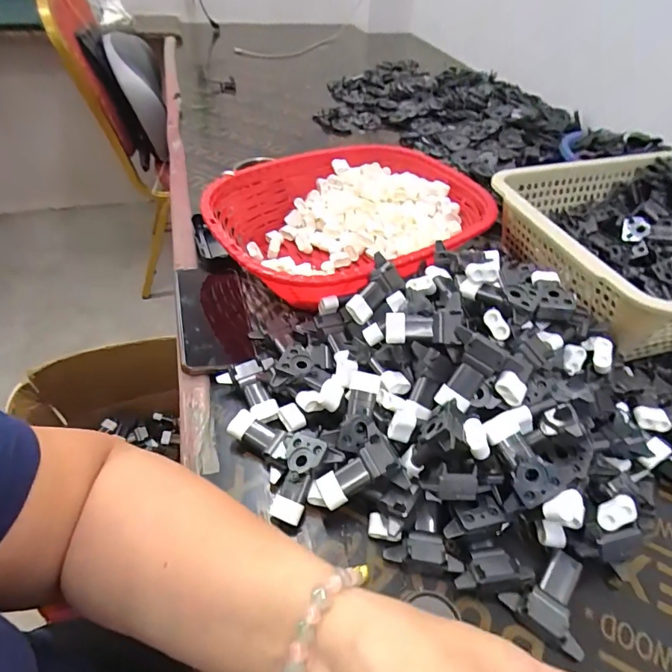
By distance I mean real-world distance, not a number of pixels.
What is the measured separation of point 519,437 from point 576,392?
5.8cm

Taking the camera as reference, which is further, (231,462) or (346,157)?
(346,157)

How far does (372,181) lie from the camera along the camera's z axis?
0.64 m

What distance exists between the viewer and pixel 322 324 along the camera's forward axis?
43.7 cm

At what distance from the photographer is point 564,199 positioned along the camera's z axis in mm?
599

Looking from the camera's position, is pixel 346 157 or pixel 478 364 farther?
pixel 346 157

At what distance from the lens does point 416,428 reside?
35.1cm

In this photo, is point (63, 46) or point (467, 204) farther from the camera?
point (63, 46)

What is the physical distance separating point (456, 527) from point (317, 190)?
1.549 ft

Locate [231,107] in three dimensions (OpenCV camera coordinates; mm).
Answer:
(-236, -518, 974)

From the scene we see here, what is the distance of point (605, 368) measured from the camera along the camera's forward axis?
1.202ft

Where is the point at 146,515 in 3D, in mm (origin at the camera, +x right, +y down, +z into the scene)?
(-120, 114, 273)

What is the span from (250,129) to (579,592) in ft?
3.13

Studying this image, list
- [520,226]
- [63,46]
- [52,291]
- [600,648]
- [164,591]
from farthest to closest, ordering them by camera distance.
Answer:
1. [52,291]
2. [63,46]
3. [520,226]
4. [600,648]
5. [164,591]

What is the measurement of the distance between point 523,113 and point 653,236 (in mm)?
415

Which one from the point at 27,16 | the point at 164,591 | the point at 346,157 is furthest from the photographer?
the point at 27,16

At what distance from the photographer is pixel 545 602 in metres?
0.30

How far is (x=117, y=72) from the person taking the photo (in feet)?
3.89

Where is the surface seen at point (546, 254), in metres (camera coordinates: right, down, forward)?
(0.253, -0.097, 0.517)

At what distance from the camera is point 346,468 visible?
33.9cm

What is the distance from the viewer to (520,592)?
312mm

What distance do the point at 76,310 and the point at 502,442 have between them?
1.56 meters

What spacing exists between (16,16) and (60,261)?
0.74m
